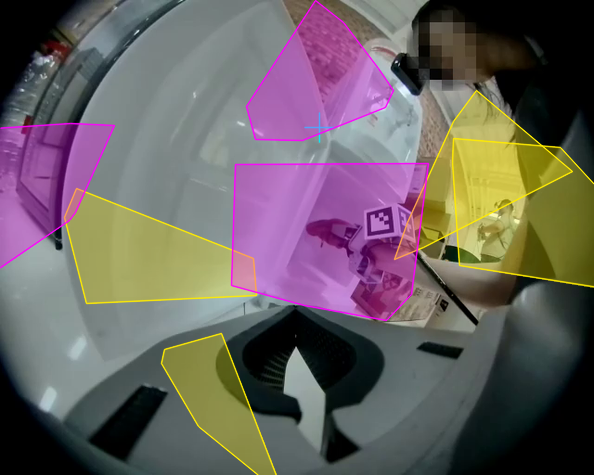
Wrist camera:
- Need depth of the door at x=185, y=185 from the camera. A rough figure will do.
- 10 centimetres
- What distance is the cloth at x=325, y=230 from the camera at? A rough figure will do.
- 37 centimetres
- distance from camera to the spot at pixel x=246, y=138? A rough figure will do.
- 13 centimetres
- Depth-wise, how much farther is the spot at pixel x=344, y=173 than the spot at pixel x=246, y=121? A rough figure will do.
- 19 centimetres
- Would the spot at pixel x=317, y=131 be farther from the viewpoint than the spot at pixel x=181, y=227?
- yep
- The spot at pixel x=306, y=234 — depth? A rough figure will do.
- 50 centimetres
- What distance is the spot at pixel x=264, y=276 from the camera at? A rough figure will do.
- 27 centimetres
